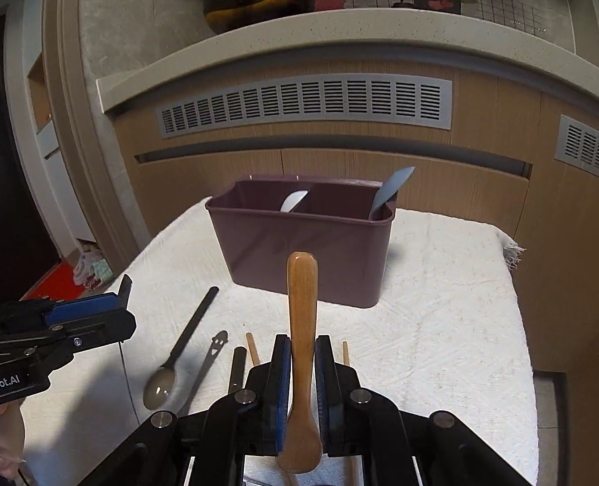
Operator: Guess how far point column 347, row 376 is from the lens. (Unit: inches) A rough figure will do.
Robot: around 3 inches
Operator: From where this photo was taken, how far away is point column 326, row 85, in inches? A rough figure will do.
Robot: around 15 inches
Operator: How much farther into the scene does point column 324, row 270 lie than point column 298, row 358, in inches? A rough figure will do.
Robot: around 6 inches
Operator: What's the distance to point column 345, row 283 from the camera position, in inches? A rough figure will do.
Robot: around 10 inches
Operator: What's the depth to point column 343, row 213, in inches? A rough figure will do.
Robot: around 12 inches
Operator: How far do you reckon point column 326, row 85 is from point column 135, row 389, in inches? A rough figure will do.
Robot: around 19 inches
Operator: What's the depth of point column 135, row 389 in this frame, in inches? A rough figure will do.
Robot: around 8 inches
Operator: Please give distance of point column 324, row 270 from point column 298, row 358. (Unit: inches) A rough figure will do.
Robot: around 6 inches
